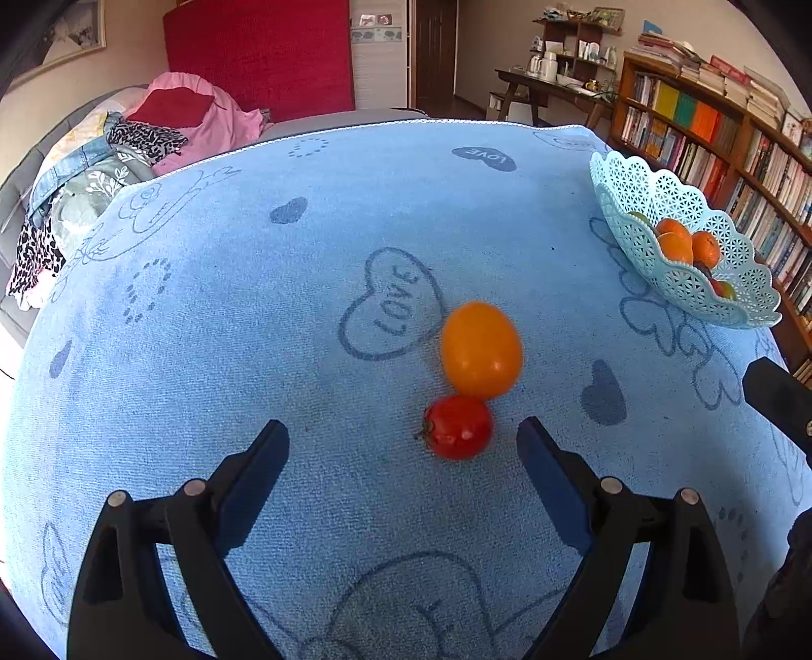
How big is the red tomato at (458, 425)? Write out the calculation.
Physical size ≈ 2.6 cm
Edges: (458, 394), (458, 460)
Size in pixels = 460 − 394 = 66 px
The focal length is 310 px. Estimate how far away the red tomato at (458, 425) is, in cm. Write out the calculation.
Depth = focal length × physical size / size in pixels = 310 × 2.6 / 66 = 12.2 cm
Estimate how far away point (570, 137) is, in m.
0.373
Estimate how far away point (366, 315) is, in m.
0.166
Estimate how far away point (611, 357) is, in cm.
15.1
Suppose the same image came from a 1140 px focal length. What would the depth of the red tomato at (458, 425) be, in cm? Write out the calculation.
Depth = focal length × physical size / size in pixels = 1140 × 2.6 / 66 = 44.9 cm
